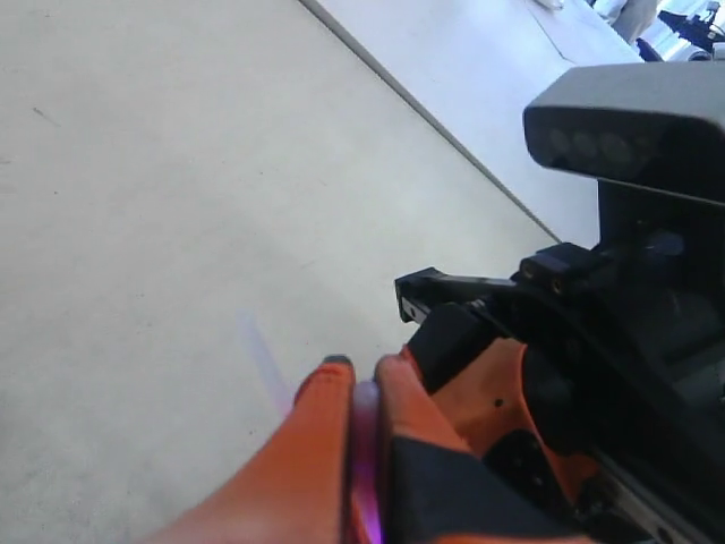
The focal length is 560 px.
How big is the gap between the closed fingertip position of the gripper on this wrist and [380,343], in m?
0.37

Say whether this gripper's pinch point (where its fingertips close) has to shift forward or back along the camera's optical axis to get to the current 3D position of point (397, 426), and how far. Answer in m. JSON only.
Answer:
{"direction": "back", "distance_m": 0.034}

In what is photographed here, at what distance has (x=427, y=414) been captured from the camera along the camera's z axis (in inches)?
3.58

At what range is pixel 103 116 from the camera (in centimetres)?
45.3

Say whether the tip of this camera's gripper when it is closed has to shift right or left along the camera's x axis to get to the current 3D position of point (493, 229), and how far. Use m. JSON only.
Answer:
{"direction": "right", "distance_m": 0.162}

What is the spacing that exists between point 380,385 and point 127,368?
303 mm

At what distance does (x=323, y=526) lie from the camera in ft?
0.20

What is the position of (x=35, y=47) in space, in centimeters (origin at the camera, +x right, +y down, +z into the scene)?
(-26.0, -16.0, 45.2)

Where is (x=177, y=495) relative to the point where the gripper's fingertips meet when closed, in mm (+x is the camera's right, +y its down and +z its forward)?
(-109, 115, 212)

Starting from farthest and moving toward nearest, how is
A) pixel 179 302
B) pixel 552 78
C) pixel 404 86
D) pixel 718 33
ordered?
pixel 718 33 > pixel 552 78 > pixel 404 86 > pixel 179 302

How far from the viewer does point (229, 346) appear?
0.41m

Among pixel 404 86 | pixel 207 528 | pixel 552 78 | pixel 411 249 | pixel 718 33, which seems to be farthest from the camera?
pixel 718 33

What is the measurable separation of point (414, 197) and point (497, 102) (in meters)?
0.32

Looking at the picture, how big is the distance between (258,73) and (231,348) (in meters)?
0.32

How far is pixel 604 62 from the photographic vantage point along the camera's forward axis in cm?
131.2

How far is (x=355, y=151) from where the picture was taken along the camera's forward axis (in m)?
0.62

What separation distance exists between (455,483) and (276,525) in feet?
0.08

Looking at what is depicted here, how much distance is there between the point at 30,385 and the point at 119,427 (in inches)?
2.16

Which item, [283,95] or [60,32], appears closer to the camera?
[60,32]

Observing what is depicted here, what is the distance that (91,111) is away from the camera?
0.45 meters

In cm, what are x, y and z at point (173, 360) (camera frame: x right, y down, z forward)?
(-12.5, 7.7, 37.6)

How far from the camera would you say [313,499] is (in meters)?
0.07

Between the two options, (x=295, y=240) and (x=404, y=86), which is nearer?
(x=295, y=240)

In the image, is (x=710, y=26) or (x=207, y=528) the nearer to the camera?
(x=207, y=528)

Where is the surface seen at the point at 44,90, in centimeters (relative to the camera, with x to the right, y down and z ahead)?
(-24.3, -12.1, 43.4)

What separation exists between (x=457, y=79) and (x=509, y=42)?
278 mm

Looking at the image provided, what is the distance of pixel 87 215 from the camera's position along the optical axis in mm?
399
